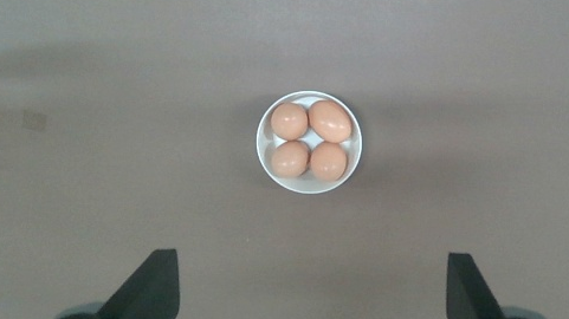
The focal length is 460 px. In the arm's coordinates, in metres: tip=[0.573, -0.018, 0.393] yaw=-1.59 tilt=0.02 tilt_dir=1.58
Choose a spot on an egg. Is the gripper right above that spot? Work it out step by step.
Egg: at (329, 119)
Where the gripper would land: (341, 113)
Offset right in the image ≈ -0.013 m
Offset up in the image ≈ -0.006 m
Image right, in the arm's axes = (cos(yaw), sin(yaw)) = (cos(-1.59), sin(-1.59)) = (-0.019, -1.000)
Image up, in the arm's axes = (-sin(yaw), cos(yaw)) = (1.000, -0.019)
Move = offset right · image right + offset up · image up = -0.013 · (-0.019, -1.000) + (-0.006) · (1.000, -0.019) = (-0.006, 0.013) m
Target = tip + move = (0.573, -0.018) + (-0.006, 0.013) = (0.567, -0.005) m
Length of the move = √((-0.006)² + 0.013²) = 0.014 m
Lined up (within 0.02 m)? 0.014 < 0.02, so yes
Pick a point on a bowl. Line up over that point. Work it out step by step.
Bowl: at (305, 184)
Where the gripper would land: (341, 113)
Offset right in the image ≈ -0.042 m
Offset up in the image ≈ -0.085 m
Image right, in the arm's axes = (cos(yaw), sin(yaw)) = (cos(-1.59), sin(-1.59)) = (-0.019, -1.000)
Image up, in the arm's axes = (-sin(yaw), cos(yaw)) = (1.000, -0.019)
Move = offset right · image right + offset up · image up = -0.042 · (-0.019, -1.000) + (-0.085) · (1.000, -0.019) = (-0.084, 0.044) m
Target = tip + move = (0.573, -0.018) + (-0.084, 0.044) = (0.489, 0.026) m
Length of the move = √((-0.084)² + 0.044²) = 0.095 m
Already lined up (within 0.02 m)? 0.095 ≥ 0.02, so no
